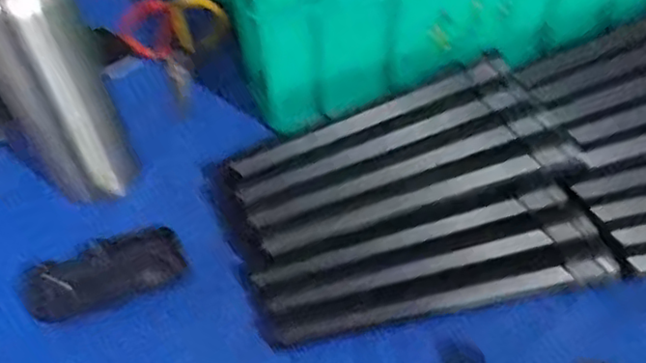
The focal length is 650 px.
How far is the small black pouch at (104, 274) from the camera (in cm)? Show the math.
Edge pixels: (23, 304), (181, 245)
Real span ≈ 12.6 cm
Span in pixels = √((181 − 23)² + (304 − 245)²) = 169 px
Depth = focal length × real span / span in pixels = 650 × 12.6 / 169 = 48.5 cm
